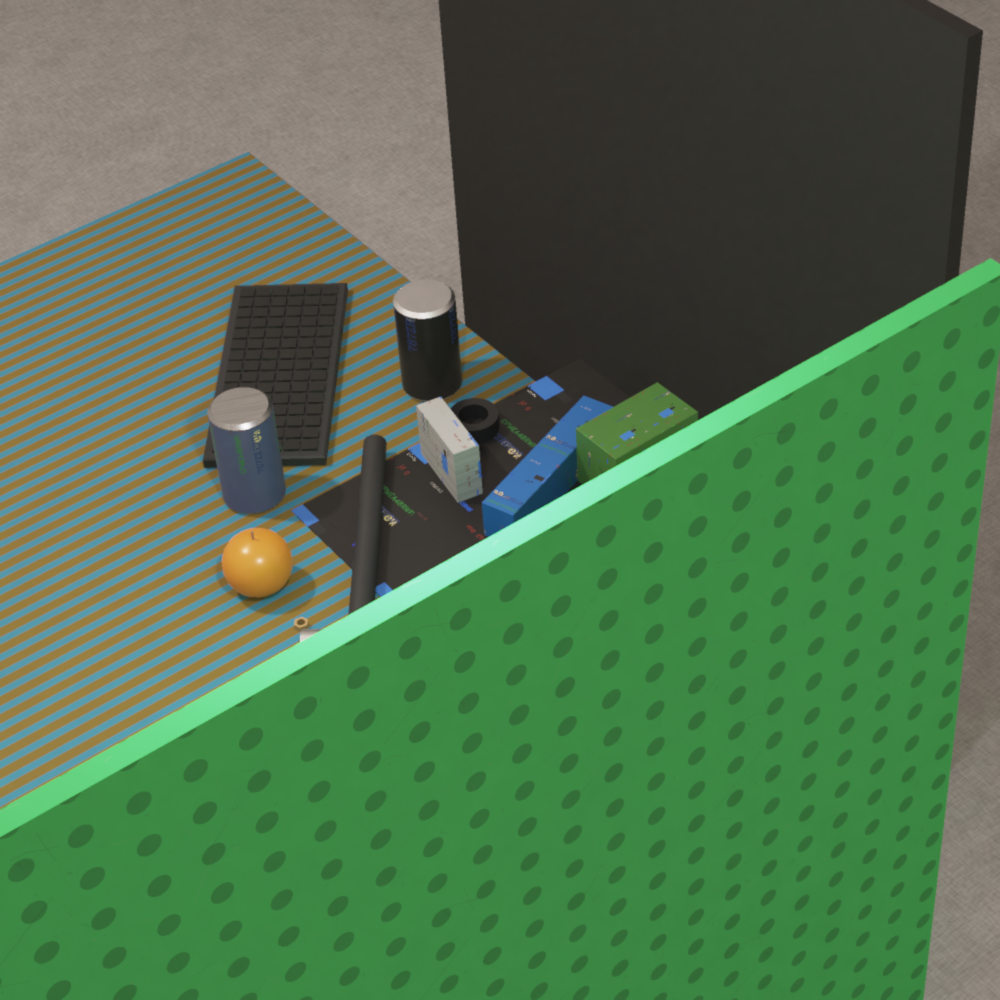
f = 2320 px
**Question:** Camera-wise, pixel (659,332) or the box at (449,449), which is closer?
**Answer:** The box at (449,449)

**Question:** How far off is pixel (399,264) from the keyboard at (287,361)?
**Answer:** 4.5 feet

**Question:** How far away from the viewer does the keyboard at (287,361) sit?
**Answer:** 8.4 feet

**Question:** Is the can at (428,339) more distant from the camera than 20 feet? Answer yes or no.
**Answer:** No

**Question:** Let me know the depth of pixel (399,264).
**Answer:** 12.8 feet

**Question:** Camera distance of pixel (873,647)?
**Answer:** 6.5 feet

